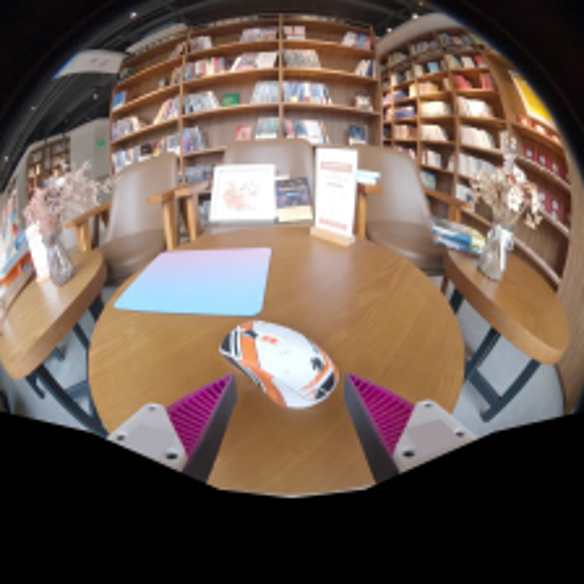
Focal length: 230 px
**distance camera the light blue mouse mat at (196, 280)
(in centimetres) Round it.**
37 cm

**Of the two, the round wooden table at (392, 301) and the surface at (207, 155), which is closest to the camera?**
the round wooden table at (392, 301)

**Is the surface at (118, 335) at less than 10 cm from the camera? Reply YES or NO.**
NO

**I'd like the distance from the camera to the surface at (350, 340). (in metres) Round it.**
0.26 m

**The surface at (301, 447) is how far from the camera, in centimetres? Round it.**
16 cm

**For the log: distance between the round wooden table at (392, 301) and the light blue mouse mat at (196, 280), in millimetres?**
320 mm

